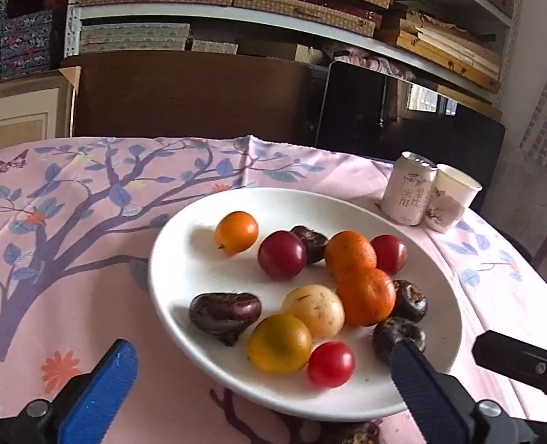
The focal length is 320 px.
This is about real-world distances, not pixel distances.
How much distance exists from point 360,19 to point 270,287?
3.781 ft

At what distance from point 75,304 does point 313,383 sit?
0.179m

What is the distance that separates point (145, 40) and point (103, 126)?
1.108 ft

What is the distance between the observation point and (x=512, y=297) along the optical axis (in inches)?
11.75

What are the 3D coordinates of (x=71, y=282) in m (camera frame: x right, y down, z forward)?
(-0.162, 0.045, 0.213)

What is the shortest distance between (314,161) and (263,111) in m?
0.626

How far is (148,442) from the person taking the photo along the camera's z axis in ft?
0.425

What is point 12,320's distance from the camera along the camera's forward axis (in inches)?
6.52

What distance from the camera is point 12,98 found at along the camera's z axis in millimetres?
758

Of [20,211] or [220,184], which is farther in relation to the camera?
[220,184]

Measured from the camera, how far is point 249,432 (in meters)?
0.149

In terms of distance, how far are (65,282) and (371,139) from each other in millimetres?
1113

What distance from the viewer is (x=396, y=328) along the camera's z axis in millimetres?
204

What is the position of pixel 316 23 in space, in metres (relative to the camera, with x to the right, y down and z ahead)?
(0.160, -0.728, 0.982)

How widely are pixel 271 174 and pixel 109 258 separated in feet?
0.873

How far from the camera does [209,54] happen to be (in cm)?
95.8

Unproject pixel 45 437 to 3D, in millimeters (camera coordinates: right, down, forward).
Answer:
(-55, 50, 47)

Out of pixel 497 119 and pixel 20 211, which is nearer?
pixel 20 211

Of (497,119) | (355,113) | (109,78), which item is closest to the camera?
(109,78)

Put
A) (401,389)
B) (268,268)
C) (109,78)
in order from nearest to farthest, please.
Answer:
(401,389) → (268,268) → (109,78)

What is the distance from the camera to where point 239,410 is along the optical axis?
0.160 meters

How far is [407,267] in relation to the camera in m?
0.294

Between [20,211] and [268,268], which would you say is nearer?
[268,268]
